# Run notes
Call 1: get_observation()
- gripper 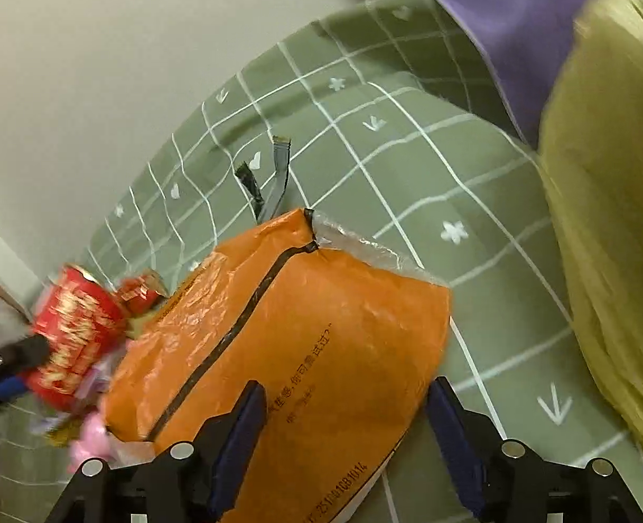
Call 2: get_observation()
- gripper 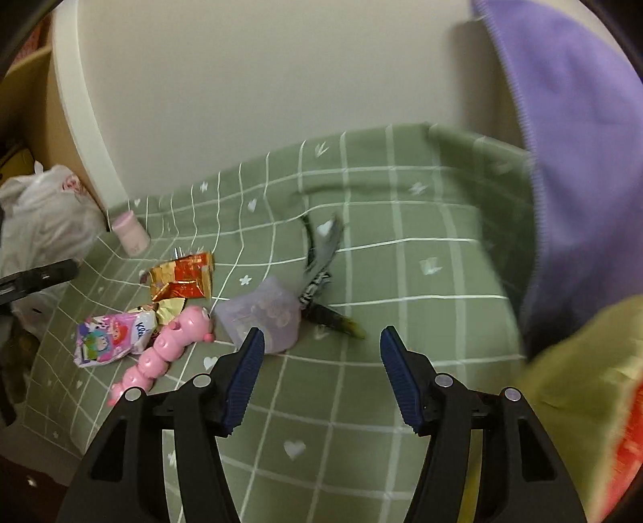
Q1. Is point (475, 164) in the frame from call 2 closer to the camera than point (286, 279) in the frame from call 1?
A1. No.

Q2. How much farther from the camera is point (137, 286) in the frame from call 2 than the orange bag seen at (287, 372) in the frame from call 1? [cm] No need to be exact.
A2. 17 centimetres.

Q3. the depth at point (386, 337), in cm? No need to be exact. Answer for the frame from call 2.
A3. 10 centimetres.

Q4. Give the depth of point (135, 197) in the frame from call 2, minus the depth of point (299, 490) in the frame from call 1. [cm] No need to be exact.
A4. 28 centimetres.

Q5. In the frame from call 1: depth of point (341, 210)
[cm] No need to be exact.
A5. 21 centimetres.

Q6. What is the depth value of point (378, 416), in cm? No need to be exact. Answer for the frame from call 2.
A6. 15 centimetres.

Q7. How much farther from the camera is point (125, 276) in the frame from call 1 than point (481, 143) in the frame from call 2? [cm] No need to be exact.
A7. 19 centimetres.

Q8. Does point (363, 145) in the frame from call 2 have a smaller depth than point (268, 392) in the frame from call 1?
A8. No.

